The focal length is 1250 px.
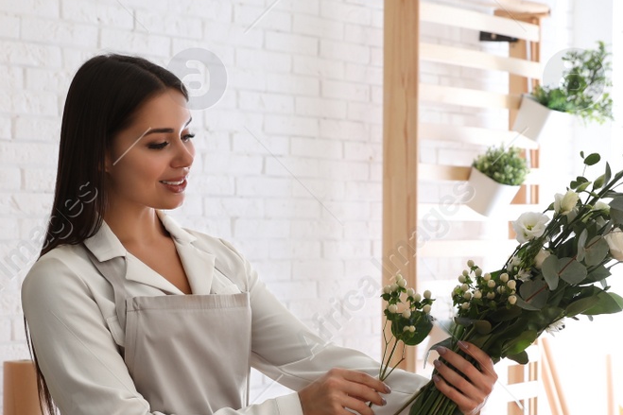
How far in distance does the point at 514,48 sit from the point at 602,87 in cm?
44

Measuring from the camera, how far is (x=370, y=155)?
5085 mm

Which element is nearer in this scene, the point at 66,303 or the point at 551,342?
the point at 66,303

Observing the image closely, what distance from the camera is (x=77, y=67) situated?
4.05m

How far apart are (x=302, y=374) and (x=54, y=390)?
0.57 metres

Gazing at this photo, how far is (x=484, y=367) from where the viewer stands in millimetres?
2073

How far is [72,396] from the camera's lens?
209cm

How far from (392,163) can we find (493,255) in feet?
2.81

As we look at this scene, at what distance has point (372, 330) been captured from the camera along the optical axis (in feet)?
16.6

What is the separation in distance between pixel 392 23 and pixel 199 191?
110cm

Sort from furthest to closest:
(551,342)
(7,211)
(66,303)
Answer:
1. (551,342)
2. (7,211)
3. (66,303)

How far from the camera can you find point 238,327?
2377 millimetres

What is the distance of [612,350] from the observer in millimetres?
5791

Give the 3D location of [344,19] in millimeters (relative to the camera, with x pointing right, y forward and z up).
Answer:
(132, 4945, 734)

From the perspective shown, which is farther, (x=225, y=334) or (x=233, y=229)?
(x=233, y=229)

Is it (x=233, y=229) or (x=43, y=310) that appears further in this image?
(x=233, y=229)

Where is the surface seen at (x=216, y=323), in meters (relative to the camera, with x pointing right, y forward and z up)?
(-0.17, 2.33, -0.22)

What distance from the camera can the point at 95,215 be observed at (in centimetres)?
230

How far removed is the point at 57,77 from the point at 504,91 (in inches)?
92.8

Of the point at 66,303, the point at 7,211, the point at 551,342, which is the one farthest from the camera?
the point at 551,342

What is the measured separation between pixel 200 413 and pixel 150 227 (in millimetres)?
381

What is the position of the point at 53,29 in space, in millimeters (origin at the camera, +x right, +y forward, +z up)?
(-792, 3951, 546)

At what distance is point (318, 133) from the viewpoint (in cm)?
485
